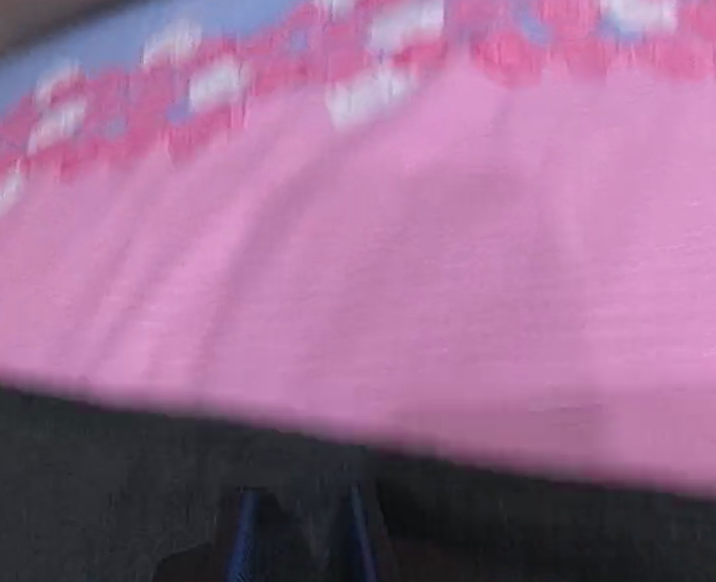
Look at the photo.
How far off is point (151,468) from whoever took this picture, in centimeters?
About 13.9 centimeters
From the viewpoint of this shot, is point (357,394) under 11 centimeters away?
No
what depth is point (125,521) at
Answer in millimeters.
About 131 millimeters
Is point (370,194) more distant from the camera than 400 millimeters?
No
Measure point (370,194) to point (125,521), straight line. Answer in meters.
About 0.118 meters
